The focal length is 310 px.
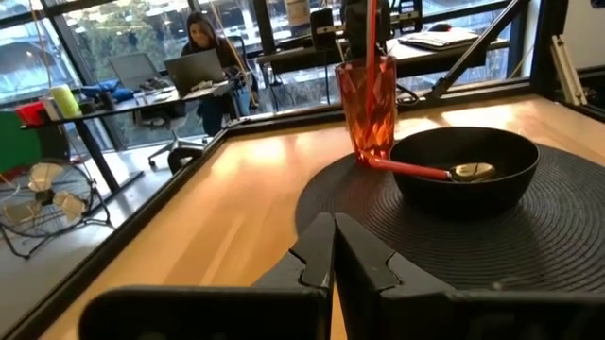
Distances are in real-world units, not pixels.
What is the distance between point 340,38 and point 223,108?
2078 mm

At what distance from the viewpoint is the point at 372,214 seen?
38.0 centimetres

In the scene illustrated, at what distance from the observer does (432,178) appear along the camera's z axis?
1.110 feet

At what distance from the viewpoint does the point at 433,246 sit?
1.021 feet

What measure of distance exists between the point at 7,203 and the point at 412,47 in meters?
2.866

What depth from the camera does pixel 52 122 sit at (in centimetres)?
220.7

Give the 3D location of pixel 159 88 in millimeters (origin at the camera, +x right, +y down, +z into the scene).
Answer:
(-1312, -759, 2730)

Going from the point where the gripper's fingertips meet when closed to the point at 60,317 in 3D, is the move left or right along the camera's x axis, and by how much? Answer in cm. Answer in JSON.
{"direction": "left", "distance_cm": 27.4}

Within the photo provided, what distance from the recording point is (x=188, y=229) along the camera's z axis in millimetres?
442

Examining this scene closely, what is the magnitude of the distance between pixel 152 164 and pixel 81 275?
319.3 centimetres

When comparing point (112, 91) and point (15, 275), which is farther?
point (112, 91)

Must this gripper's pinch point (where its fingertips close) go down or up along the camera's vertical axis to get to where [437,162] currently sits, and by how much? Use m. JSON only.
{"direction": "up", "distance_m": 0.033}

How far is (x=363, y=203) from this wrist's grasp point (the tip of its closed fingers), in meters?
0.304

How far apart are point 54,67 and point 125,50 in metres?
0.980

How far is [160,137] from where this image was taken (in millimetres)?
3674

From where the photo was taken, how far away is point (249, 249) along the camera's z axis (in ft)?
1.220

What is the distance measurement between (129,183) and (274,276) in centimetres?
339.9

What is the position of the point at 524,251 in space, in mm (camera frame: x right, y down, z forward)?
(204, 74, 281)

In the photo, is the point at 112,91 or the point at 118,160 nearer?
the point at 112,91

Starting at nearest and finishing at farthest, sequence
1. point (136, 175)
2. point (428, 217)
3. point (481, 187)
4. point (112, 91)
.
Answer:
point (481, 187) → point (428, 217) → point (112, 91) → point (136, 175)

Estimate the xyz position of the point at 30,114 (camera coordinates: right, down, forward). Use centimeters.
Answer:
(-206.2, -43.5, 226.8)

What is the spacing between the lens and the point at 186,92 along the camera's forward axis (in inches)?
86.27

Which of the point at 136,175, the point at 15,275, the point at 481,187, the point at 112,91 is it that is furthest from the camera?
the point at 136,175

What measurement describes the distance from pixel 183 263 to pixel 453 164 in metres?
0.387

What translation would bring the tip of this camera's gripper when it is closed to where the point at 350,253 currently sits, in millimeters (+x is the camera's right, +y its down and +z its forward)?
(1, 1, -32)

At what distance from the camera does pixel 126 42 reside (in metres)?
3.434

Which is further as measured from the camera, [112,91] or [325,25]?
[112,91]
